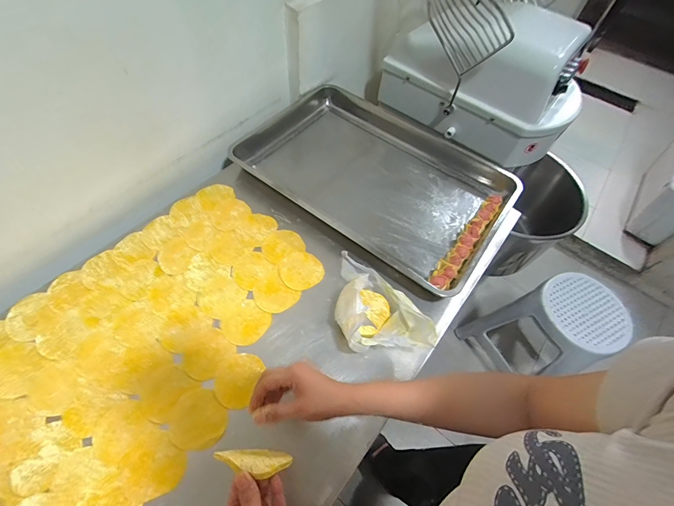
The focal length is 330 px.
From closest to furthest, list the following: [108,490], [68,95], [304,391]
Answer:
[304,391] < [108,490] < [68,95]

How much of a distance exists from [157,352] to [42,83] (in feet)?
1.53

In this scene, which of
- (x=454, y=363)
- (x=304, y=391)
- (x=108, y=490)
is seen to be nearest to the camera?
(x=304, y=391)

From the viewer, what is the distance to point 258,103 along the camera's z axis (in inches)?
31.75

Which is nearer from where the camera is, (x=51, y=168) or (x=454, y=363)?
(x=51, y=168)

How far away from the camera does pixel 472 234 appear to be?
679 millimetres

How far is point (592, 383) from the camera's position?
28.0cm

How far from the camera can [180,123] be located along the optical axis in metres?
0.68

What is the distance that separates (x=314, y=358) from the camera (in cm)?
56.3

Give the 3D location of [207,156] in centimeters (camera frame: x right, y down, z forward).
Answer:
(-30.7, -22.8, 77.2)

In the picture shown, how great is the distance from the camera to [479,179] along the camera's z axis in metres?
0.79

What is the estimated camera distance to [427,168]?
32.66 inches

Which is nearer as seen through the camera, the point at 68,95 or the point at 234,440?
the point at 234,440

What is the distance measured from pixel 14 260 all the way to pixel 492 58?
41.06 inches

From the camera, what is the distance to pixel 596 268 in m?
1.60

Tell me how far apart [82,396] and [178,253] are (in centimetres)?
27.3

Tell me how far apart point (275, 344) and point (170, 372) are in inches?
6.68

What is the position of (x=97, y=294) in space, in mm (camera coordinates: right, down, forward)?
(-428, 74, 585)

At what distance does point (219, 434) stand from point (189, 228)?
15.62 inches

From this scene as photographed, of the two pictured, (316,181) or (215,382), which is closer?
(215,382)

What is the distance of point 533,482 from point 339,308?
0.38 m

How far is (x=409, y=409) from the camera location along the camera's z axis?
0.39m

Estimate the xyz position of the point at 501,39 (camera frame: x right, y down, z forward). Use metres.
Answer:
(0.364, -0.473, 0.724)
